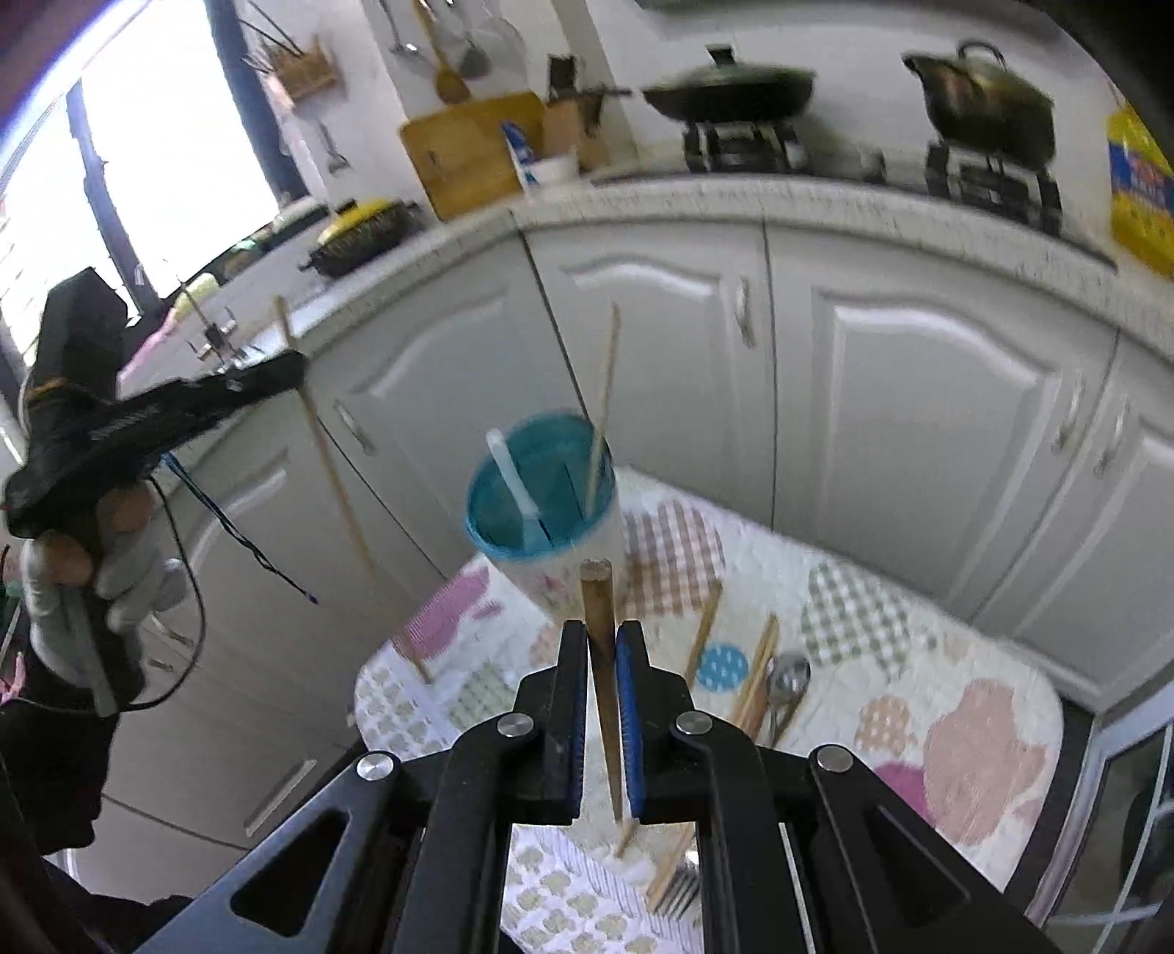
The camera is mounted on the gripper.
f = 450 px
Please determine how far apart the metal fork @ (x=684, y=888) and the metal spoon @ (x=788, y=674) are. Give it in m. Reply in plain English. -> About 0.174m apart.
